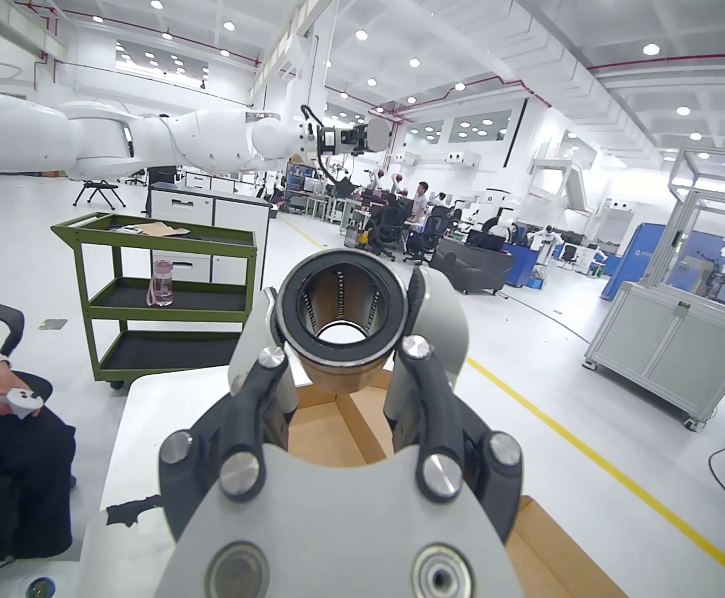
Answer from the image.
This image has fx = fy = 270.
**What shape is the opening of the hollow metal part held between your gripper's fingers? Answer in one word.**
Round

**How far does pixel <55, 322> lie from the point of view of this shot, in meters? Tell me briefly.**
1.53m.

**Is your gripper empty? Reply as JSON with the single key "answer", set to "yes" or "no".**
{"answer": "no"}

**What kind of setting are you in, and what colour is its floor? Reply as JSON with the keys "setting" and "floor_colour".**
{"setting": "large indoor lab or workshop", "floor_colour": "white"}

